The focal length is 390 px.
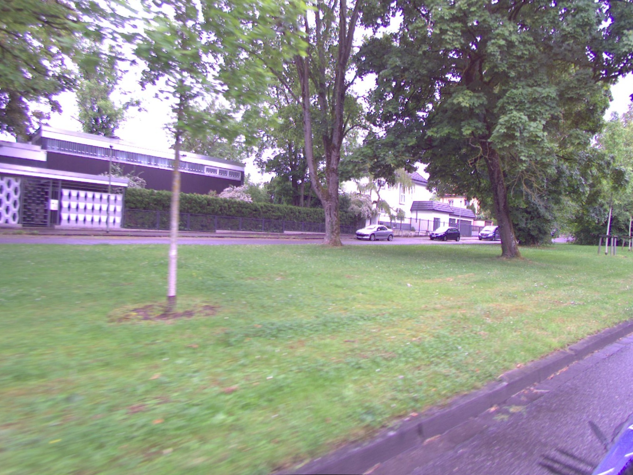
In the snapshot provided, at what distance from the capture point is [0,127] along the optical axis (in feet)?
76.3

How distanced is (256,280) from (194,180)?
27999mm

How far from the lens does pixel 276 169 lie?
3863 cm

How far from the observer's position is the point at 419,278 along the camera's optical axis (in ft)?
30.0

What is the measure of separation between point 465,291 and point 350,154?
22.0 feet

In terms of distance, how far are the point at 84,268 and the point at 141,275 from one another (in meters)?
1.40

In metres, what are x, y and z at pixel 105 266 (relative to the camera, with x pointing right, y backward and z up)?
(-4.46, -8.44, -0.59)

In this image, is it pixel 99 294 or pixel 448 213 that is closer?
pixel 99 294

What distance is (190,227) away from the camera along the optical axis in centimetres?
2755

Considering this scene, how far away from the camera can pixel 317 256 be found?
13020mm

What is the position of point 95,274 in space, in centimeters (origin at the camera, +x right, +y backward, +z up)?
(-414, -750, -66)

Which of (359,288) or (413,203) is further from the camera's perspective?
(413,203)

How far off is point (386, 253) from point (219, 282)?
990 cm

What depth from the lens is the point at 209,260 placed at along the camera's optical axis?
10.4m

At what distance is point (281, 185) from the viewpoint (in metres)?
38.2

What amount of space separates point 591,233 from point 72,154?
46.0m

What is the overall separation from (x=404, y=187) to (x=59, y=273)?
1726 inches

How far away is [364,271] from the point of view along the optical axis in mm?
9768

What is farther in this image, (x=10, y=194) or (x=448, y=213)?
(x=448, y=213)

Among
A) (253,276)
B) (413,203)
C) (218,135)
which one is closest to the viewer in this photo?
(218,135)

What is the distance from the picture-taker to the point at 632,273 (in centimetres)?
1223

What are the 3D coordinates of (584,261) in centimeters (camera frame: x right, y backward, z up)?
(1099, -1583, -93)

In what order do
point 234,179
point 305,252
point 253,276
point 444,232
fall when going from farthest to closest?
point 444,232, point 234,179, point 305,252, point 253,276
